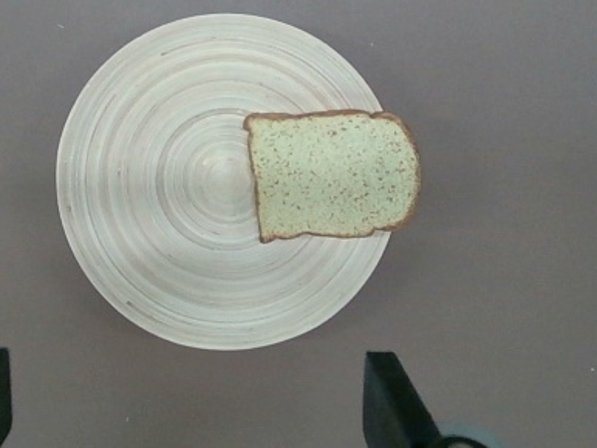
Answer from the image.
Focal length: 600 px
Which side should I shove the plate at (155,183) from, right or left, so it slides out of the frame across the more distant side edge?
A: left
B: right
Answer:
A: left
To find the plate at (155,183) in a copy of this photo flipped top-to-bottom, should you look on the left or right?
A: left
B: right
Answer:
A: left
